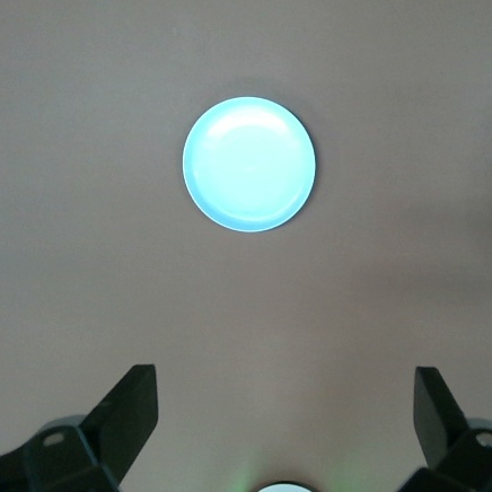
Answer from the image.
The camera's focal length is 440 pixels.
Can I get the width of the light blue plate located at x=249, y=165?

~18.5 cm

